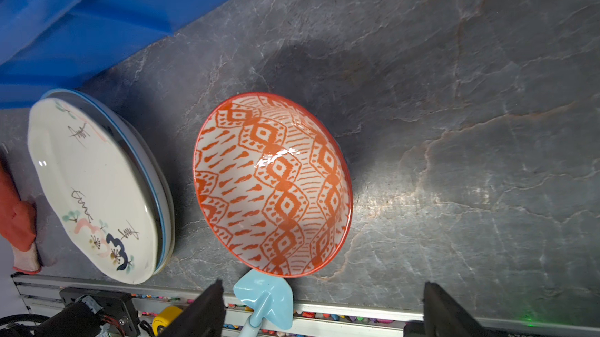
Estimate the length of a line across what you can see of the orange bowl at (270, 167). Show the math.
Real size ≈ 11.6 cm
Edges: (230, 98), (316, 271)
Size in pixels = √((316 − 230)² + (271 − 98)²) = 193 px
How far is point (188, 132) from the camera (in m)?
0.235
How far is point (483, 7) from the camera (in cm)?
13.6
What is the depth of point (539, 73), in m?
0.135
